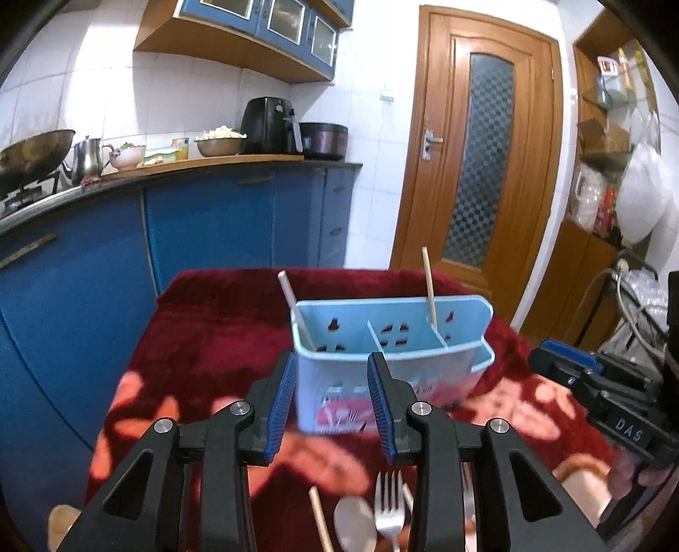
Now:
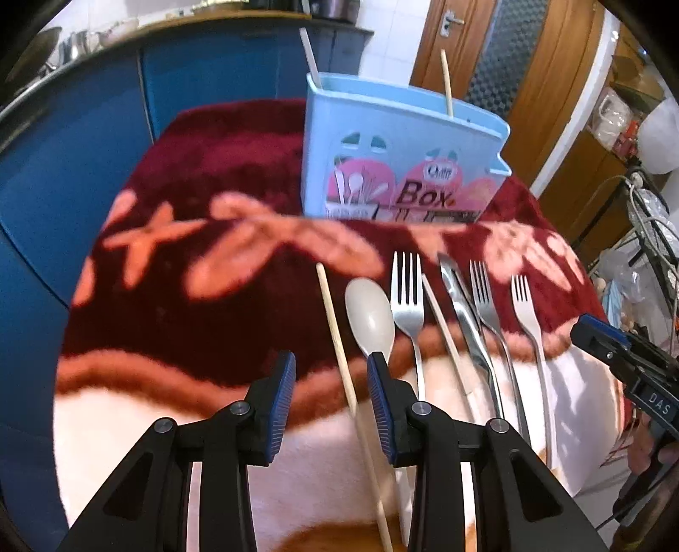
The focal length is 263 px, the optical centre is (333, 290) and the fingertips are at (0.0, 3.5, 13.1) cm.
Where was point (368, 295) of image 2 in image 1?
[354, 513]
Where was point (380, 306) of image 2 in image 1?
[364, 522]
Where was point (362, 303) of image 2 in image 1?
[349, 521]
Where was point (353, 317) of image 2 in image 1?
[341, 535]
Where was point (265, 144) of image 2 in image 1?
[260, 339]
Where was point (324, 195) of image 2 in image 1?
[315, 421]
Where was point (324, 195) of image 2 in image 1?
[316, 421]
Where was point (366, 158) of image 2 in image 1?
[350, 398]
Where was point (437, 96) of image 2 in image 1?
[419, 300]
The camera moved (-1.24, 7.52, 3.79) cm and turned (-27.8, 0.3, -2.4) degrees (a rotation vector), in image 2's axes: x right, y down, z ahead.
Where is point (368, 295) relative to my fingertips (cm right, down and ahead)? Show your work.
Match in image 1: (354, 513)
Lens distortion: too large to triangulate
Depth ≈ 16.0 cm
Right of the camera = (x - centre x) · depth / focal length = (368 - 333) · 16.0 / 263 = 2.1 cm
Down from the camera = (y - centre y) · depth / focal length = (295 - 290) · 16.0 / 263 = 0.3 cm
Offset = (right, down, depth) - fingertips = (2.1, 0.3, 16.0) - (0.0, 3.5, 13.1) = (2.1, -3.2, 2.9) cm
Would the fingertips close on that exact spot? no
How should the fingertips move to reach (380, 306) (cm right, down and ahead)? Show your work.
Match in image 1: (364, 522)
Lens distortion: too large to triangulate
Depth ≈ 15.7 cm
Right of the camera = (x - centre x) · depth / focal length = (380 - 333) · 15.7 / 263 = 2.8 cm
Down from the camera = (y - centre y) · depth / focal length = (306 - 290) · 15.7 / 263 = 1.0 cm
Offset = (right, down, depth) - fingertips = (2.8, 1.0, 15.7) - (0.0, 3.5, 13.1) = (2.8, -2.5, 2.6) cm
Would the fingertips close on that exact spot? no
